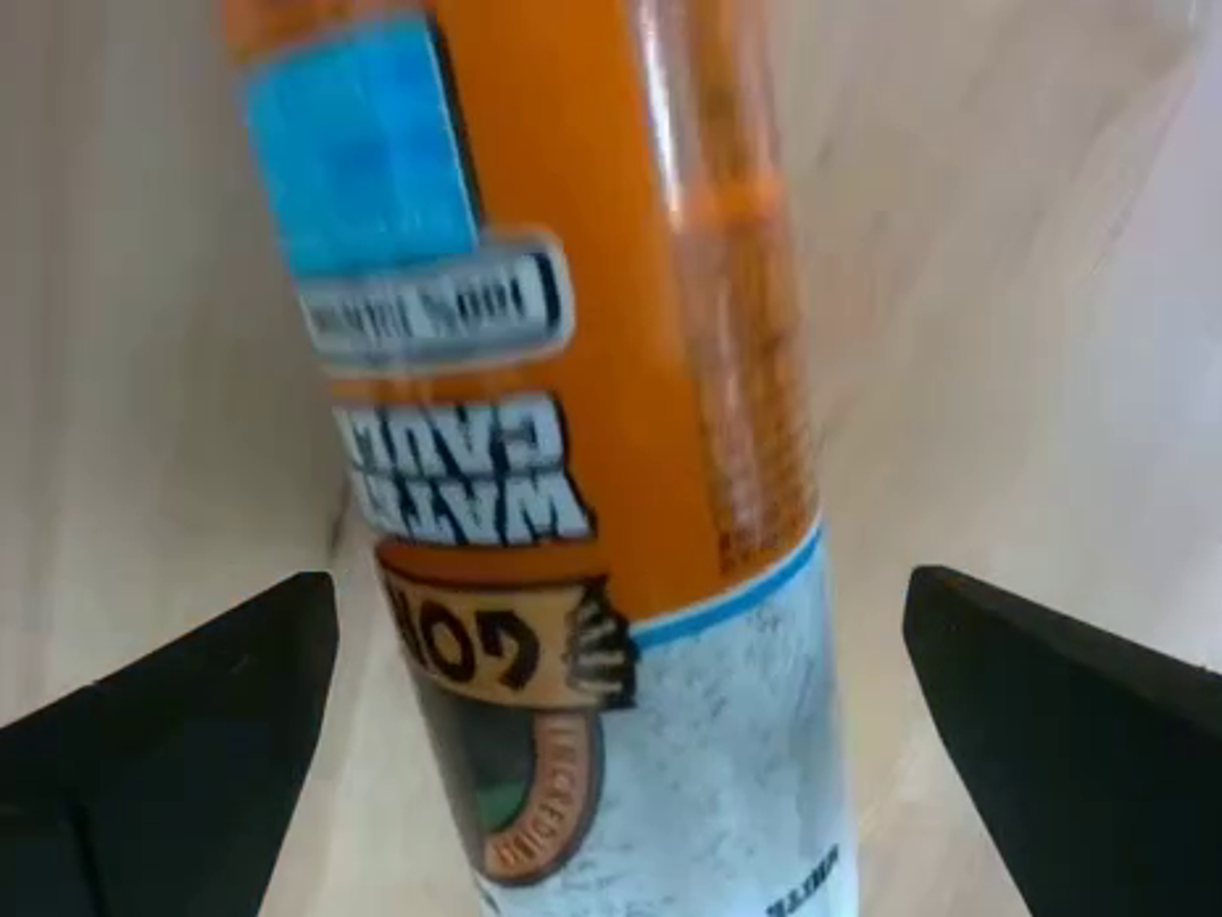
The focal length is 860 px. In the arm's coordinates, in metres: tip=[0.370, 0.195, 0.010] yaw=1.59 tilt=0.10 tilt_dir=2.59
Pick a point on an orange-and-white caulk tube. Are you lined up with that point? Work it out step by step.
Orange-and-white caulk tube: at (520, 167)
Spot straight below the gripper: (641, 613)
Error right in the picture ≈ -0.015 m
Error up in the picture ≈ 0.051 m
Picture right, in the arm's axes = (cos(yaw), sin(yaw)) = (cos(1.59), sin(1.59)) = (-0.019, 1.000)
Picture up, in the arm's axes = (-sin(yaw), cos(yaw)) = (-1.000, -0.019)
Move = error right × picture right + error up × picture up = -0.015 × (-0.019, 1.000) + 0.051 × (-1.000, -0.019) = (-0.051, -0.016) m
Target = tip + move = (0.370, 0.195) + (-0.051, -0.016) = (0.319, 0.179) m
Distance to move = √((-0.051)² + (-0.016)²) = 0.053 m
Lined up (within 0.02 m)? 0.053 ≥ 0.02, so no
